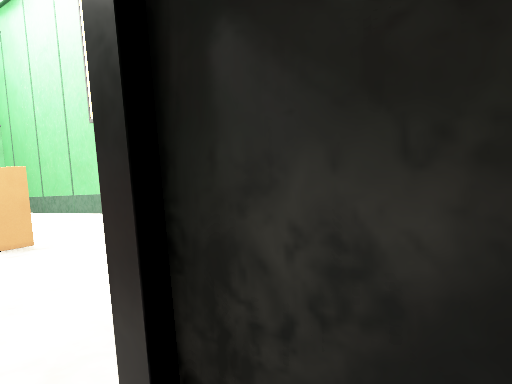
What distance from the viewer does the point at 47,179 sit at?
5.641 m

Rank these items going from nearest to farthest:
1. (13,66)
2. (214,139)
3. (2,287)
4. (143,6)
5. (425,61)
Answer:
(425,61), (214,139), (143,6), (2,287), (13,66)

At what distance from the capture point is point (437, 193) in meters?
0.228

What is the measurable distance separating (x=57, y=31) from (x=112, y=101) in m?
5.567

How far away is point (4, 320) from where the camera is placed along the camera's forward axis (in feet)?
4.000

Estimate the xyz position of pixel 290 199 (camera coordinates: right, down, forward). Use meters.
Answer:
(0.023, 0.005, 0.289)

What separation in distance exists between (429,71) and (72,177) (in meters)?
5.496

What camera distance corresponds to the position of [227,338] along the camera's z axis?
1.113ft

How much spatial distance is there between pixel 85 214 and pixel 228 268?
4989 mm

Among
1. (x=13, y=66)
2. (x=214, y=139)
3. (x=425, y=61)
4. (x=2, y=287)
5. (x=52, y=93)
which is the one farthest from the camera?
(x=13, y=66)

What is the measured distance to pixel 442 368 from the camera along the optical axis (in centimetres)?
23.5

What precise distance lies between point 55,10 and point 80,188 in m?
2.105

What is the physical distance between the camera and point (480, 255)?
21.7 centimetres

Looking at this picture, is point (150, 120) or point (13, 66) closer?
point (150, 120)

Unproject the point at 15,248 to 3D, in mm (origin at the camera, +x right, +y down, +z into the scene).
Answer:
(-1406, 330, 2553)

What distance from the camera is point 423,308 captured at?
0.238m

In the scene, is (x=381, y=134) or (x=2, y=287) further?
(x=2, y=287)

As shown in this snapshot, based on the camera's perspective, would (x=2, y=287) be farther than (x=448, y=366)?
Yes

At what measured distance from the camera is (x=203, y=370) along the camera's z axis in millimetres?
361

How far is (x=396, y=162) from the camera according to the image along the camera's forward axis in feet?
0.789

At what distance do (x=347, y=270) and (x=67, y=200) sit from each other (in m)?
5.599

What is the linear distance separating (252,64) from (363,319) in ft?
0.593

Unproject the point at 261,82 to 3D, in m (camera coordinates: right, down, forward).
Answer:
(0.004, -0.074, 0.295)
